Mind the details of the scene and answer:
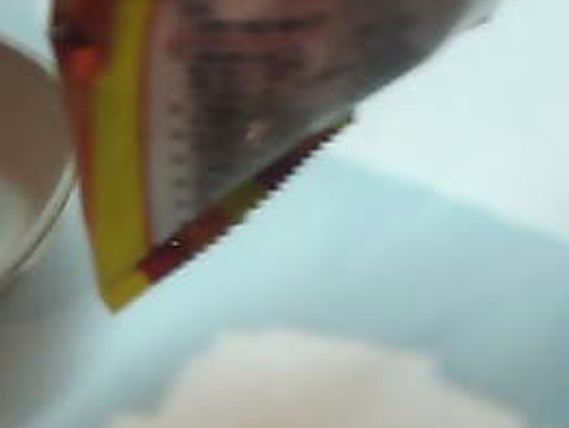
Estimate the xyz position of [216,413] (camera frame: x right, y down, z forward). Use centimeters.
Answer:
(-2.2, 6.5, 31.3)

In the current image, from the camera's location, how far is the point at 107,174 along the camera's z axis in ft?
0.671

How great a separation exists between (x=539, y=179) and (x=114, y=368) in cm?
17.9

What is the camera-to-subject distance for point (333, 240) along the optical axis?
0.356 metres

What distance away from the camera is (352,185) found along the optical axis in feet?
1.214

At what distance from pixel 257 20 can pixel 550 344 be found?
20.5cm

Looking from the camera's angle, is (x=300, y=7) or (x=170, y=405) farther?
(x=170, y=405)

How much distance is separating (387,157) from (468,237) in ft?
0.144

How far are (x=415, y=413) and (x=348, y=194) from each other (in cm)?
8.8

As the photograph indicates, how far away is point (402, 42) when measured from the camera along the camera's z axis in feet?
0.645

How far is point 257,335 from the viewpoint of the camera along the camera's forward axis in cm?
33.1

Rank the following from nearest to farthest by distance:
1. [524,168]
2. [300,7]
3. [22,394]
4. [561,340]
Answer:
[300,7] < [22,394] < [561,340] < [524,168]

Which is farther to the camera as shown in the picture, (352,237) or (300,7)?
(352,237)

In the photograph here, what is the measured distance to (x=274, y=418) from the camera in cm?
31.6

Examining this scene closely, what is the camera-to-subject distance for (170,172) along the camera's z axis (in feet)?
0.665

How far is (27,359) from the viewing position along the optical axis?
31.5cm

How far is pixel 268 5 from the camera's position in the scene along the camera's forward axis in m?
0.182

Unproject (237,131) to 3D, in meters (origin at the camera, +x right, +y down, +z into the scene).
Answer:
(-0.009, -0.016, 0.198)

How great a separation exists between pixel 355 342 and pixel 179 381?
6.2cm

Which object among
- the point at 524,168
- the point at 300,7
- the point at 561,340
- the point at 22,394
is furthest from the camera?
the point at 524,168

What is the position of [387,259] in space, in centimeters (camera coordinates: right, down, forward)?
(3.7, 1.6, 35.5)

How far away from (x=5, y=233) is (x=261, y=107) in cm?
17.0

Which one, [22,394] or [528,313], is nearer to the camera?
[22,394]
